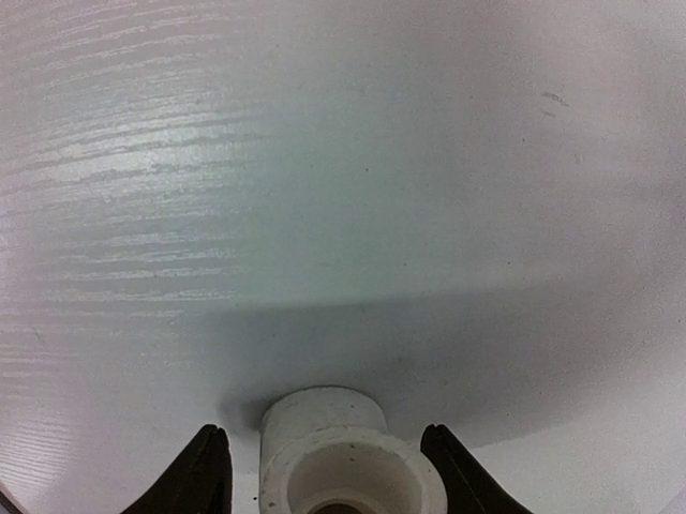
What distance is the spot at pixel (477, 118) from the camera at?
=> 73 millimetres
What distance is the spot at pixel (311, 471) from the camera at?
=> 70 millimetres
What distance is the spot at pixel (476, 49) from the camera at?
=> 66 millimetres
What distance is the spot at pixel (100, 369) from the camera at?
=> 89 millimetres
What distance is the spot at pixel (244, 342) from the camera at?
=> 90 millimetres
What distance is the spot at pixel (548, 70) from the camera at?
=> 69 millimetres
